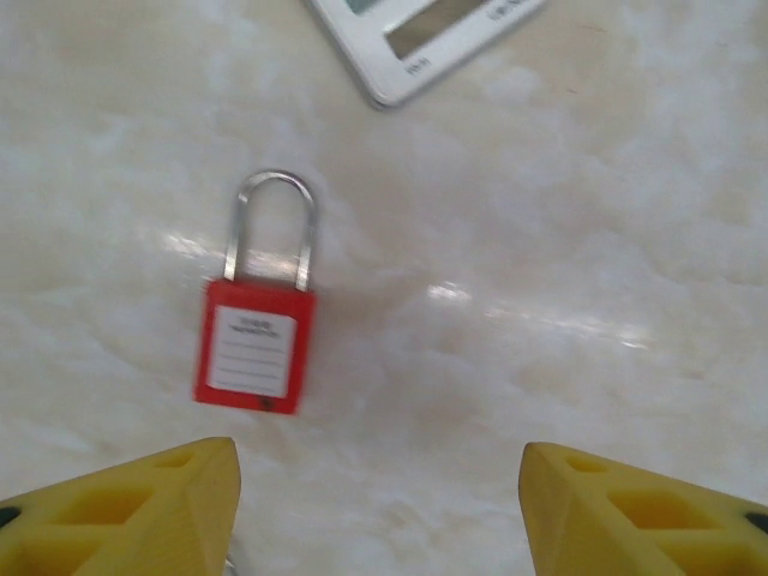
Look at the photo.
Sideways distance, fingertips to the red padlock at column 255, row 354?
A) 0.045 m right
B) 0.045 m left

B)

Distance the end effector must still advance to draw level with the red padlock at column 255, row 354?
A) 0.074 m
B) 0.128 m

A)

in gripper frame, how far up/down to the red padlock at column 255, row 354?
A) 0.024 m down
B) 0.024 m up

A)

